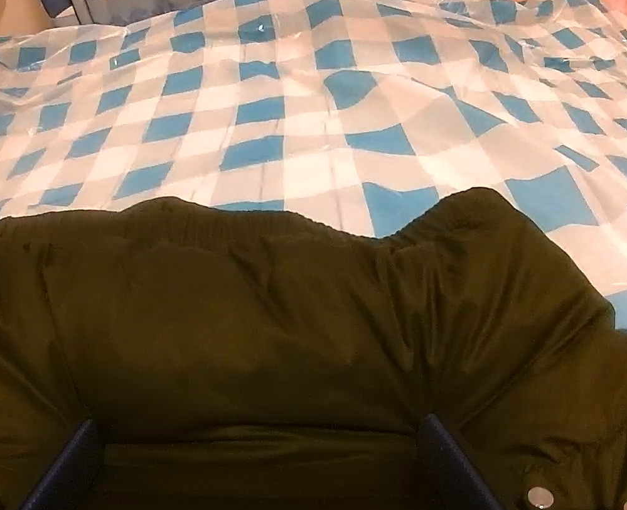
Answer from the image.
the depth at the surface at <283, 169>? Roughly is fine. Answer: 31 centimeters
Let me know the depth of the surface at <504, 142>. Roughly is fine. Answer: 29 centimeters
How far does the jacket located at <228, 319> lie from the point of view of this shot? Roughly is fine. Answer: 12 centimeters
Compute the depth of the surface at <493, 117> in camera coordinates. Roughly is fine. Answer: 31 centimeters
